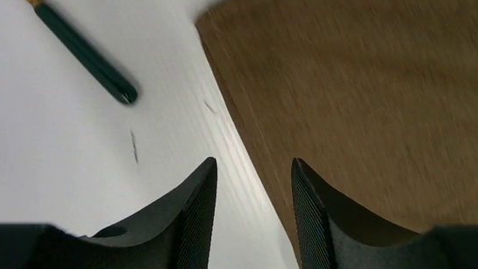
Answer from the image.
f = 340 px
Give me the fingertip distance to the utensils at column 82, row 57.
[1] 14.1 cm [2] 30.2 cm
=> 1
